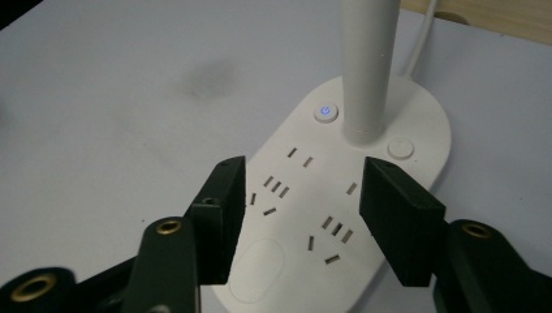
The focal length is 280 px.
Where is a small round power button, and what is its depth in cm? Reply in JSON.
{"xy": [327, 112], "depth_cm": 18.6}
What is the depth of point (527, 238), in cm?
15.5
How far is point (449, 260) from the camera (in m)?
0.06
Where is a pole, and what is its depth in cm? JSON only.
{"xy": [366, 64], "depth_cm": 11.8}
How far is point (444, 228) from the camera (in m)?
0.07
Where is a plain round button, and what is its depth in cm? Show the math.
Position in the image: (401, 149)
Edge pixels: (387, 149), (413, 149)
Size in the image = 413 - 387 = 26 px
Physical size: about 1.4 cm
Distance from the camera = focal length * physical size / size in the image = 280 * 1.4 / 26 = 15.1 cm
